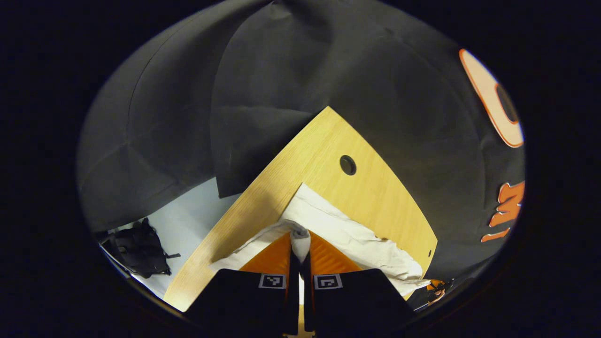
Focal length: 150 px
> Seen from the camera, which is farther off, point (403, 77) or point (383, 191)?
The more distant is point (383, 191).
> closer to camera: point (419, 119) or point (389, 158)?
Point (419, 119) is in front.
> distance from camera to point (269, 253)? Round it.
Its depth is about 9cm.
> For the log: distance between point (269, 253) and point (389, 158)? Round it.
About 50cm apart.
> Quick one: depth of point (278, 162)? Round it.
Roughly 29cm from the viewpoint.
